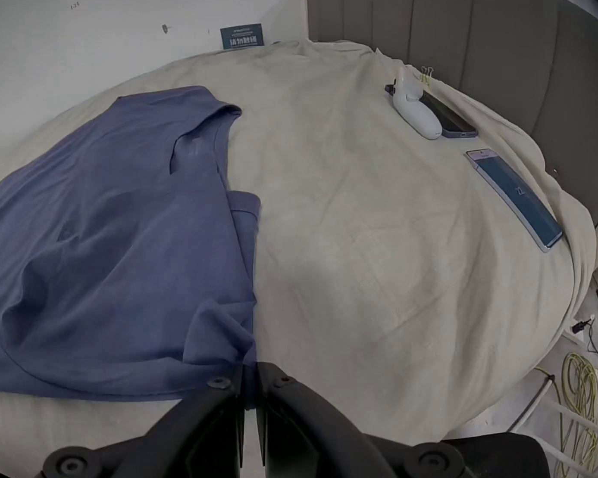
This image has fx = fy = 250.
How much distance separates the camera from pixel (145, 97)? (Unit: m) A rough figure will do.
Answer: 0.32 metres from the camera.
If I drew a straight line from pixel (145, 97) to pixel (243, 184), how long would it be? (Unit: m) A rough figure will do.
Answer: approx 0.32 metres
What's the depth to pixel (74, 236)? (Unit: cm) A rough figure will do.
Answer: 15 centimetres from the camera.
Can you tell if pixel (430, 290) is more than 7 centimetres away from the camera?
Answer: Yes.
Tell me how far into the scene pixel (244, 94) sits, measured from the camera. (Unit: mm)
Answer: I'd say 341 millimetres.
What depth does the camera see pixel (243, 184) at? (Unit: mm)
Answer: 207 millimetres from the camera.
